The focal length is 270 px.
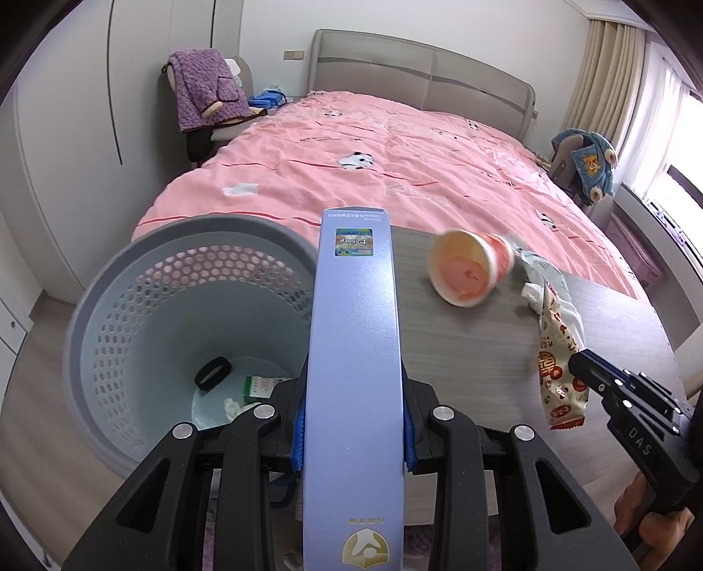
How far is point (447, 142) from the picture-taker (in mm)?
940

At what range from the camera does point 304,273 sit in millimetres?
243

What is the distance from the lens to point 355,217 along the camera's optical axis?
0.12 m

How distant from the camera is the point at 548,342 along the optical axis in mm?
179

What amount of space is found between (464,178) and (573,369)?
66.0 centimetres

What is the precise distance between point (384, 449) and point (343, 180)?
560mm

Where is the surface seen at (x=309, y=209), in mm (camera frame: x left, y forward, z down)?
(79, 464, -163)

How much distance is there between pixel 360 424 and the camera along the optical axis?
7.9 centimetres

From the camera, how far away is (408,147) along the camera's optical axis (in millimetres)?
798

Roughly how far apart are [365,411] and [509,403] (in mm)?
182

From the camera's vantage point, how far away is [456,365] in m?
0.21

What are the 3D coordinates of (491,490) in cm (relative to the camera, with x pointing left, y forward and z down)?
(-10.0, 14.1, 13.8)

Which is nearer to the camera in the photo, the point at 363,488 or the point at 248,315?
the point at 363,488

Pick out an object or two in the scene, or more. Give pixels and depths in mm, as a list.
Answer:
- grey perforated plastic bin [132,280]: 223 mm
- pink-quilted bed [396,154]: 708 mm
- tall lilac cardboard box [353,352]: 90 mm
- tipped red-and-white paper cup [468,275]: 234 mm

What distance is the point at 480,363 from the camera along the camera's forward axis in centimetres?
21.8

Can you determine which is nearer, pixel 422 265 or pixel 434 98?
pixel 422 265

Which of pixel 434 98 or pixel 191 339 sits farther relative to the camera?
pixel 434 98

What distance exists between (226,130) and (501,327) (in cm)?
143.0
